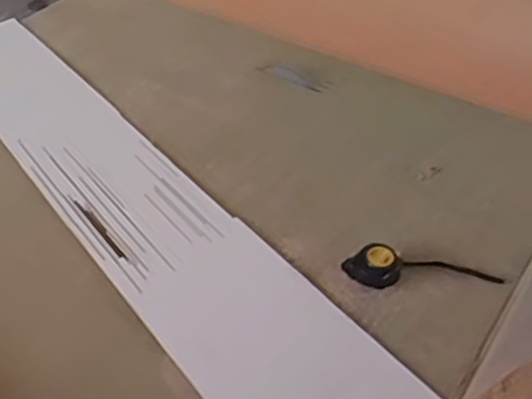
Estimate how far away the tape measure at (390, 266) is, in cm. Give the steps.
Endpoints: (350, 278), (505, 279)
Real span ≈ 21.3 cm
Apparent span = √((505 − 350)² + (279 − 278)²) = 155 px
Focal length ≈ 640 px
Depth = focal length × real span / apparent span = 640 × 21.3 / 155 = 87.9 cm
